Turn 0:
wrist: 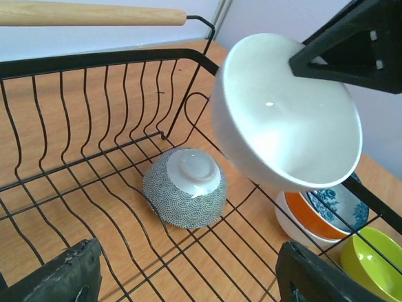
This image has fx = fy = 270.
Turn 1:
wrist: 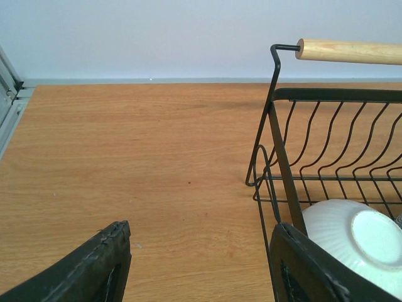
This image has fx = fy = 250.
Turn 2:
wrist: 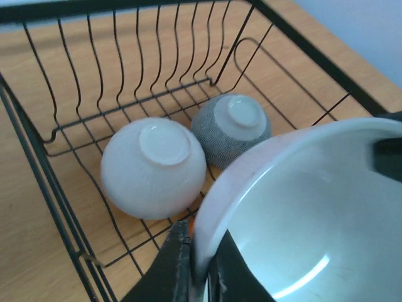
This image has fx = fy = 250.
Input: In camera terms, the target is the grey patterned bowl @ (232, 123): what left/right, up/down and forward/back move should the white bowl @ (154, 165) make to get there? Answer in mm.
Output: right: 83, then up: 47, then forward: 70
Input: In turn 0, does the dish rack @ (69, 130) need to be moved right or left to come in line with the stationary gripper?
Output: right
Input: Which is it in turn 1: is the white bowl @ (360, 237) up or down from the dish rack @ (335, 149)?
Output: down
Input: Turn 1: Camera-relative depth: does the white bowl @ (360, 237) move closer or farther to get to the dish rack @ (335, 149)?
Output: farther
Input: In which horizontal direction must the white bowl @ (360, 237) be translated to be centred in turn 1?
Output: left
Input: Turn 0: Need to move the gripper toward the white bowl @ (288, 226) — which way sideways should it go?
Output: right
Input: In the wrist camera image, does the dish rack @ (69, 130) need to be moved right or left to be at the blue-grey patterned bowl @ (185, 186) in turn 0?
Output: right
